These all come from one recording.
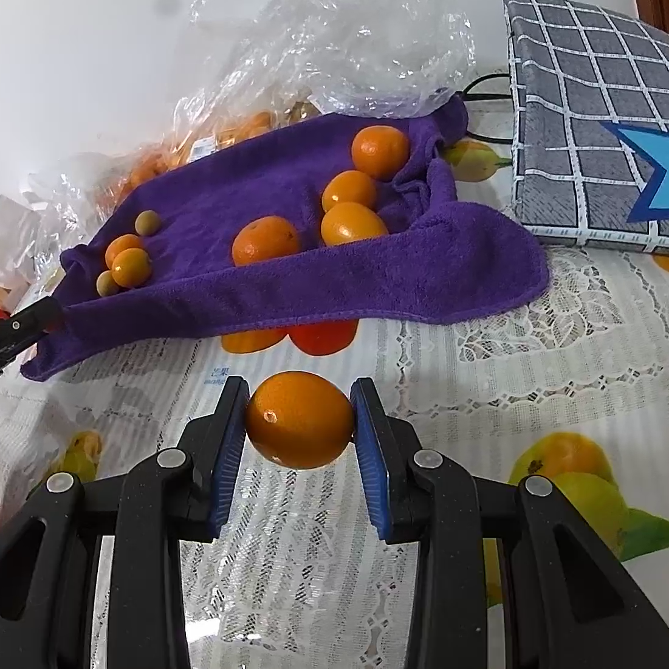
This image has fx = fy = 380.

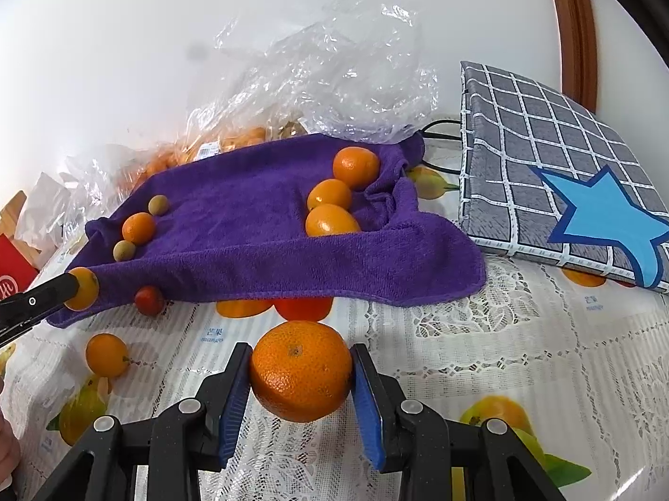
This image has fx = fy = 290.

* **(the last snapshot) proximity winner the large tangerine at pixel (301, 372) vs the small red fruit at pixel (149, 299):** the large tangerine
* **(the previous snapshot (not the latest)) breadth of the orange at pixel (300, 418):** 1.3in
